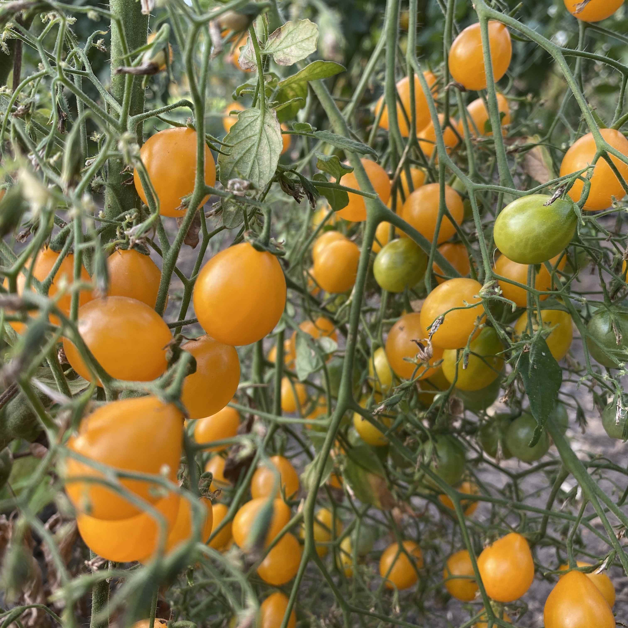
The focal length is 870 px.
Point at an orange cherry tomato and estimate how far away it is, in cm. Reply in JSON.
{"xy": [124, 454], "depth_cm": 21.6}
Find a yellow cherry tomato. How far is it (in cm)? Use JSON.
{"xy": [269, 479], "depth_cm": 39.8}
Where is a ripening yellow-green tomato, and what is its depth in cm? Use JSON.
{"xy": [476, 362], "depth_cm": 35.8}
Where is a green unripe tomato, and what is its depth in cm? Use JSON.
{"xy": [534, 228], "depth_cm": 28.8}
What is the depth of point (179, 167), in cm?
26.9
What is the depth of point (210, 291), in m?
0.258
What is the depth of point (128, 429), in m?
0.217
